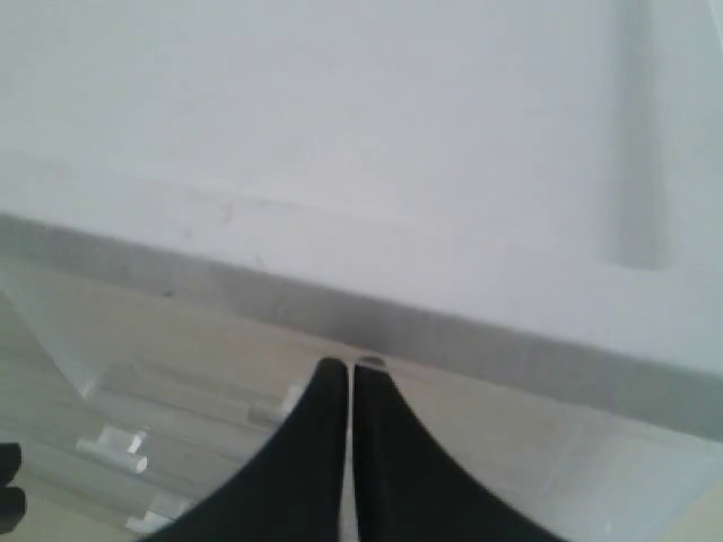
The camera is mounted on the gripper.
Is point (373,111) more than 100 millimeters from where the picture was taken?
Yes

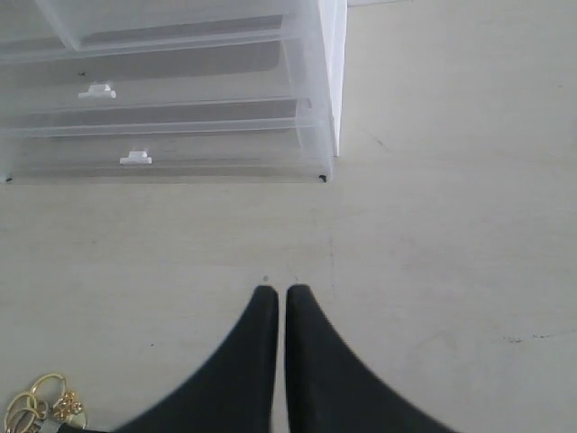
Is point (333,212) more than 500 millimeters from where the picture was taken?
No

